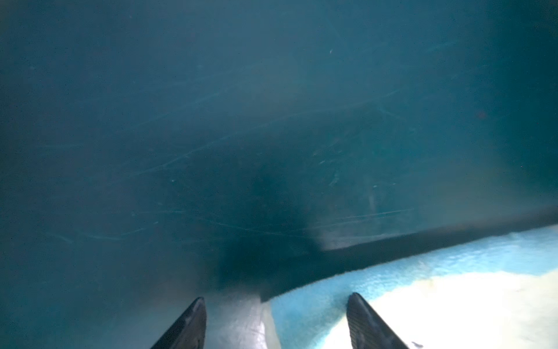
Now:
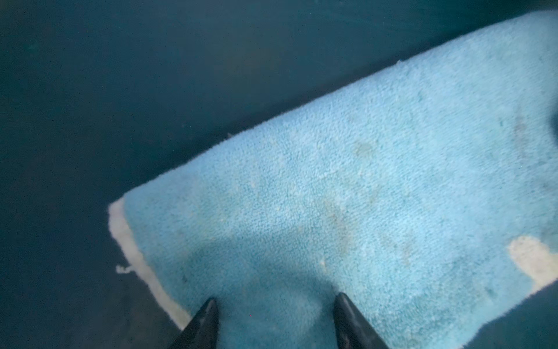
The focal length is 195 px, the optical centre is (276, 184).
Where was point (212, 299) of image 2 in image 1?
moved
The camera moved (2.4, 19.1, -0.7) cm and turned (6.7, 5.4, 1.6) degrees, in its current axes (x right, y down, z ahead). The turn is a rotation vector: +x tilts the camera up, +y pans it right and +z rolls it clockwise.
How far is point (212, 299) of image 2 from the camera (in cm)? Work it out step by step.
Match in image 1: it moved, so can't triangulate
Depth ≈ 8.7 cm
